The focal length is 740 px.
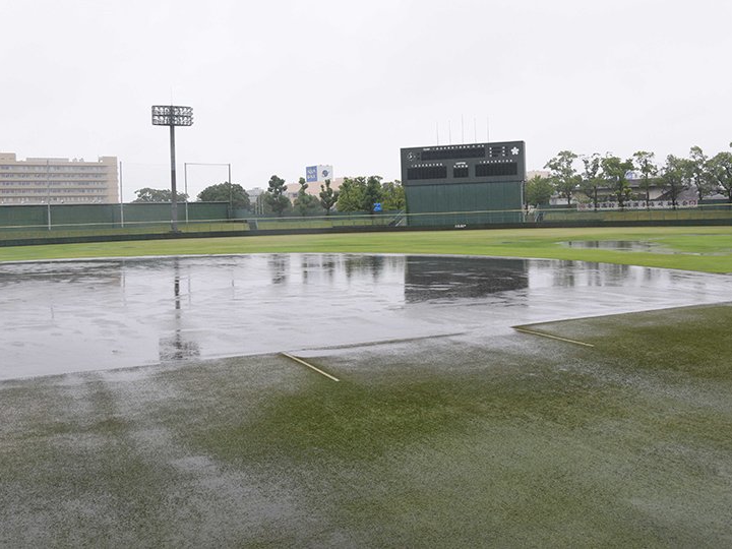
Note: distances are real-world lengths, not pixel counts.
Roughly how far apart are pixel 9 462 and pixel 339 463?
225 cm

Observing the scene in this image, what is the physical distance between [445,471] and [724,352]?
5.13m

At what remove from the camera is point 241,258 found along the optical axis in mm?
29091

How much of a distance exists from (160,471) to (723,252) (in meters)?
24.5

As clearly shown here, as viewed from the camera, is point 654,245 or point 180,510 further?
point 654,245

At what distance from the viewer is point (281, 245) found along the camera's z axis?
4088cm

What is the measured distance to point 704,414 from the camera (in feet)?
19.5

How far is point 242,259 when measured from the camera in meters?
28.3

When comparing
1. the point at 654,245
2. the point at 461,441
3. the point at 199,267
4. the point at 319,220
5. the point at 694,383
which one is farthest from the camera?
the point at 319,220

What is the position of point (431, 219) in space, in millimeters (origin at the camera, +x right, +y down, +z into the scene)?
(5882, -4976, 66276)

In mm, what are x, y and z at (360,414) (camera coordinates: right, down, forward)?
(-47, 1158, 6105)

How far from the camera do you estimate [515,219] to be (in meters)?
61.4

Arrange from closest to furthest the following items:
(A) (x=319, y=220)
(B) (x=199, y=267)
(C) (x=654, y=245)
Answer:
1. (B) (x=199, y=267)
2. (C) (x=654, y=245)
3. (A) (x=319, y=220)

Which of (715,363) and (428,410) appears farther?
(715,363)

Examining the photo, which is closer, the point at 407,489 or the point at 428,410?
the point at 407,489

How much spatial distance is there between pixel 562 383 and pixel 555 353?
59.5 inches

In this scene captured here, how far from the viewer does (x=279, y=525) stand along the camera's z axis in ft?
12.9

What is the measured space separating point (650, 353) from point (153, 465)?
19.3ft

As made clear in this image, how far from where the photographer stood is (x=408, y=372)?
25.1 feet

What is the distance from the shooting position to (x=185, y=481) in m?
4.59

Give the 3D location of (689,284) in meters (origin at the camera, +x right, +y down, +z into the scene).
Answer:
(6.87, 0.21, 15.75)

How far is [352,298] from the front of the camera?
14.4m

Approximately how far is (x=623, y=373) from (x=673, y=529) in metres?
3.77
